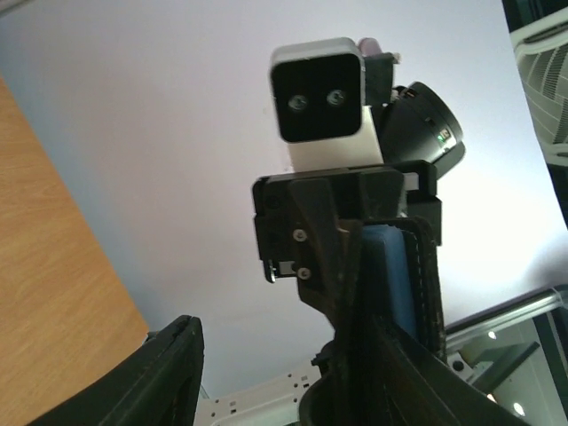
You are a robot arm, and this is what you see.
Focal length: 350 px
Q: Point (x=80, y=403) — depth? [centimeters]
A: Along the camera's viewing axis, point (x=80, y=403) is 5.4 centimeters out.
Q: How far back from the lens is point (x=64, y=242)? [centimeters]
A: The estimated depth of point (x=64, y=242) from the camera is 60.8 centimeters.
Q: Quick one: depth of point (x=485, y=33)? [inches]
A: Along the camera's viewing axis, point (x=485, y=33) is 26.0 inches out.
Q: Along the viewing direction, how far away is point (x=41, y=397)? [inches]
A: The depth of point (x=41, y=397) is 17.7 inches.
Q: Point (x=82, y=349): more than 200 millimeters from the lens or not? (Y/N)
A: Y
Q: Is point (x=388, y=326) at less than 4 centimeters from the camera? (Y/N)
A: N
